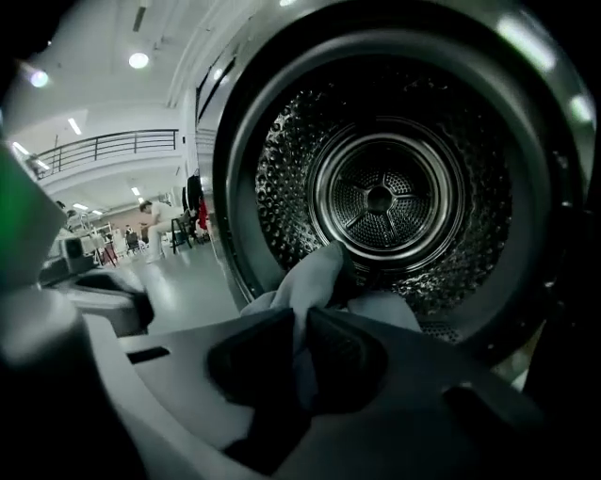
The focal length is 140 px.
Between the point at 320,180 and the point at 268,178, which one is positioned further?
the point at 320,180

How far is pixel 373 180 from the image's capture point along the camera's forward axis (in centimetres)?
47.6

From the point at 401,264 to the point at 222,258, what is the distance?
59.4 centimetres

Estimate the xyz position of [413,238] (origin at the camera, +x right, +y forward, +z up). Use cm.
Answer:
(41.9, 44.8, 0.4)

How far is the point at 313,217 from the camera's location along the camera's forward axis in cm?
63.6

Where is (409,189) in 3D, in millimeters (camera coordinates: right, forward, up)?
(385, 414, 177)

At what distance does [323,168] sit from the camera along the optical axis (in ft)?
1.790

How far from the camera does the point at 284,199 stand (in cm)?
49.6

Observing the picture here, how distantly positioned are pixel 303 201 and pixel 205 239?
114.98 inches

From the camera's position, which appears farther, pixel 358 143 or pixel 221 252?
pixel 358 143

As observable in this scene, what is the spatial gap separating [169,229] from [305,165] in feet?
11.265

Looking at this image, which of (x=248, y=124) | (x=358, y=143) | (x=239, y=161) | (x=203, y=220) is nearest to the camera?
(x=248, y=124)

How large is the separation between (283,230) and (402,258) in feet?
1.527

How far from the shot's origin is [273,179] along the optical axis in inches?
16.96

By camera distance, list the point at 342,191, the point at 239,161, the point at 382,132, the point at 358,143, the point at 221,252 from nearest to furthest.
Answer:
the point at 239,161 < the point at 221,252 < the point at 382,132 < the point at 358,143 < the point at 342,191

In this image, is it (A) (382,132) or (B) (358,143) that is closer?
(A) (382,132)

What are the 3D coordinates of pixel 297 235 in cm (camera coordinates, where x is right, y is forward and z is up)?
(-1.3, 55.0, 1.6)

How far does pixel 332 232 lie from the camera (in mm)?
621

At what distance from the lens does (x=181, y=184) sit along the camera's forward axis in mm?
3450

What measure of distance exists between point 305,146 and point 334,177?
180mm

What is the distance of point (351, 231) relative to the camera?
594mm

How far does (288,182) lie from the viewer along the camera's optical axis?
49.1 centimetres

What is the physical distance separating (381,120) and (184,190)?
377.7cm
